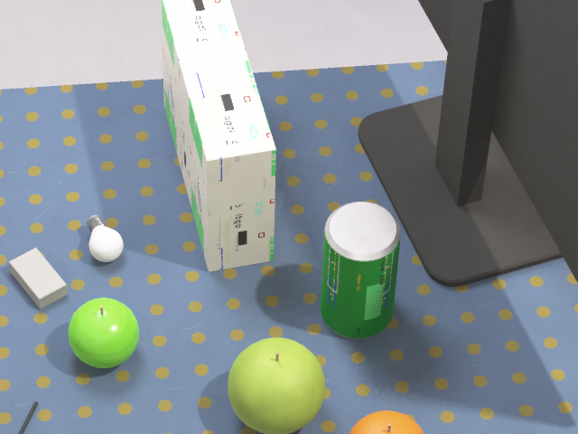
Along the camera's viewing axis, the bulb at x=104, y=240 is 1.92 m out.
Along the camera's viewing axis, the box at x=219, y=132 is 1.83 m out.
Along the camera's viewing axis, the spot at pixel x=92, y=311 is 1.83 m out.
Along the camera's viewing axis, the can at x=359, y=269 is 1.81 m out.
Along the camera's viewing axis, the block at x=38, y=278 is 1.91 m out.
Along the camera's viewing axis, the spot at pixel x=388, y=141 is 2.03 m out.
Along the camera's viewing axis, the spot at pixel x=273, y=232 is 1.91 m out.
The distance from the spot at pixel x=379, y=144 to the box at x=219, y=132 is 0.24 m.
